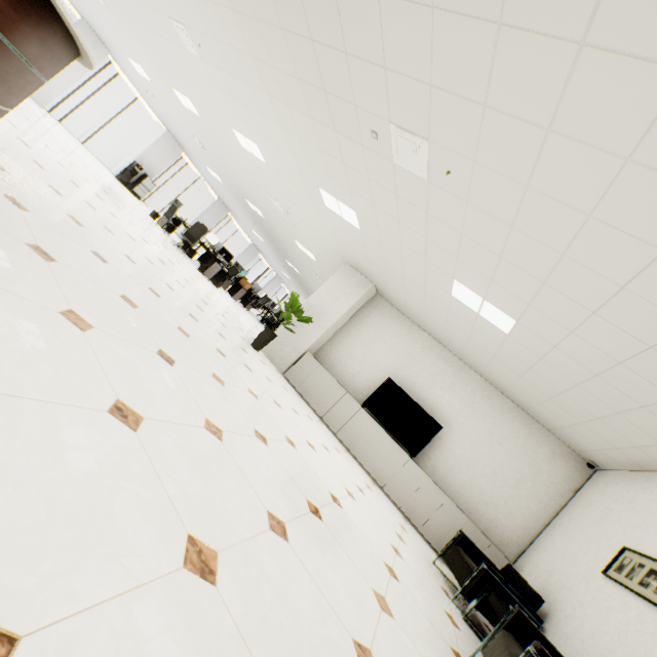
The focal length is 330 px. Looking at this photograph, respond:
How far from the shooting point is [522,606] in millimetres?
3732

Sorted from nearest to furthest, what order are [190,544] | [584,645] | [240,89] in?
[190,544] → [584,645] → [240,89]

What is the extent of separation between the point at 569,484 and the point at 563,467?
0.88 ft

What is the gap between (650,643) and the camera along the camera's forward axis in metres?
2.62

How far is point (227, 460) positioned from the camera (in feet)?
6.77

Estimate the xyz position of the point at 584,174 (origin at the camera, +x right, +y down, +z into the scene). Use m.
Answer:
(1.73, -1.04, 2.22)

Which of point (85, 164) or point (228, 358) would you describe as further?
point (85, 164)

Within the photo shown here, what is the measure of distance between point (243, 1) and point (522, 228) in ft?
12.8

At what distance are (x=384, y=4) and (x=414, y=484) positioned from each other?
636cm

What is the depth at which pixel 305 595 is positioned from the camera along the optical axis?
5.30 ft

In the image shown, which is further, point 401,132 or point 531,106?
point 401,132

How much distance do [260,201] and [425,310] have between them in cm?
694

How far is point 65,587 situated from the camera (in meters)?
0.82

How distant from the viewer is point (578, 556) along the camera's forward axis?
425cm

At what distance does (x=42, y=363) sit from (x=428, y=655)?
291cm

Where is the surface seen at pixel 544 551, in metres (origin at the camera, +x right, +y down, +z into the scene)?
(3.32, 3.43, 5.04)

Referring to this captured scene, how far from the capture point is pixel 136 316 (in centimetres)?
275

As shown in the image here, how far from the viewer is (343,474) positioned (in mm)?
4473

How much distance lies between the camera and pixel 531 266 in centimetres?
327

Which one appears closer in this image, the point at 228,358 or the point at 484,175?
the point at 484,175

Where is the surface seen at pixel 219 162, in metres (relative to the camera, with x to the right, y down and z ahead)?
(-3.66, -5.55, 10.99)

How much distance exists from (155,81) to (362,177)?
29.3 ft

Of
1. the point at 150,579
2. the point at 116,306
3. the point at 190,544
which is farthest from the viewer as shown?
the point at 116,306
